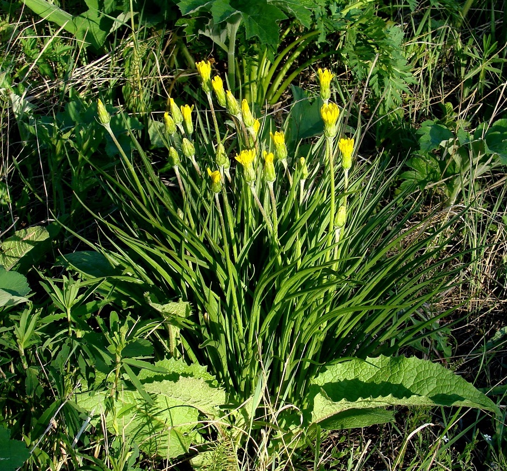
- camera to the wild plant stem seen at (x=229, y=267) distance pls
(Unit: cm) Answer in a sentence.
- The depth is 71.0cm.
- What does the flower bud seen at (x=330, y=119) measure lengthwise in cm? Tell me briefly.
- Best guess, 2.8cm.
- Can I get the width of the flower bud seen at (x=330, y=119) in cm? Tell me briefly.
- Around 1.3cm across.
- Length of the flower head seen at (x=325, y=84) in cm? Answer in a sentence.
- I make the flower head seen at (x=325, y=84) about 2.9cm.
